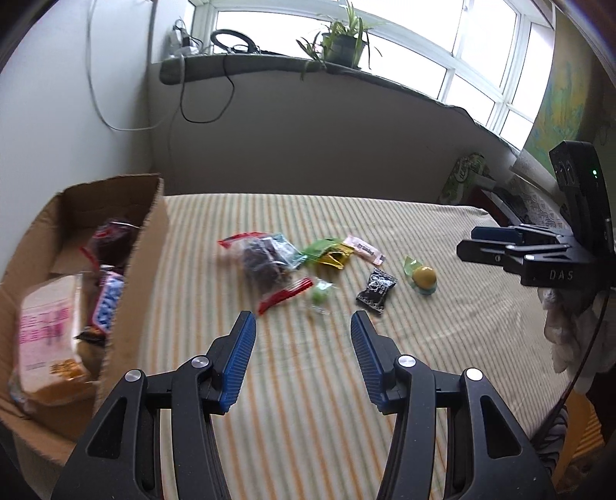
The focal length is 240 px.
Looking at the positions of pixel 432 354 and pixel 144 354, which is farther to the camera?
pixel 432 354

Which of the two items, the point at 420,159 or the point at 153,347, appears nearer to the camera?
the point at 153,347

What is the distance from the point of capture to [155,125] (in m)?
0.48

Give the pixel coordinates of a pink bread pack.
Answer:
[46,335]

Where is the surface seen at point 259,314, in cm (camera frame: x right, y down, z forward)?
(-3.6, 4.8, 18.8)

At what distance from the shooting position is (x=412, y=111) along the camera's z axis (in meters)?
0.60

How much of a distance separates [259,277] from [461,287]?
0.808ft

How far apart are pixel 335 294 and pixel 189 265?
0.14 metres

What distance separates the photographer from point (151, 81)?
391 mm

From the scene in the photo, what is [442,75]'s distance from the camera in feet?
3.56

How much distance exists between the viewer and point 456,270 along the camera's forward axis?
0.27 m

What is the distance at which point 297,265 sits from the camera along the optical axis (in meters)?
0.23

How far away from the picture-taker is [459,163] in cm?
76.2

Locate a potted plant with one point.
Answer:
(343, 42)

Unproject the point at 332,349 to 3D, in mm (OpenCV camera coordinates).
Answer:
(23, 75, 179)

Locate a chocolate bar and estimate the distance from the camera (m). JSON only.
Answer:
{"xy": [108, 304], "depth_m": 0.121}

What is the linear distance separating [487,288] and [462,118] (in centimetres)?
73.7

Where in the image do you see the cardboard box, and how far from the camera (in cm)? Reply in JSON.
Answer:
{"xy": [143, 269], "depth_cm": 15.2}

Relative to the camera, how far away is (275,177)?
2.286 feet

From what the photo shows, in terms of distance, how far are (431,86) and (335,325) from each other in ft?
5.87

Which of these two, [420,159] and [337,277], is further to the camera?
[420,159]
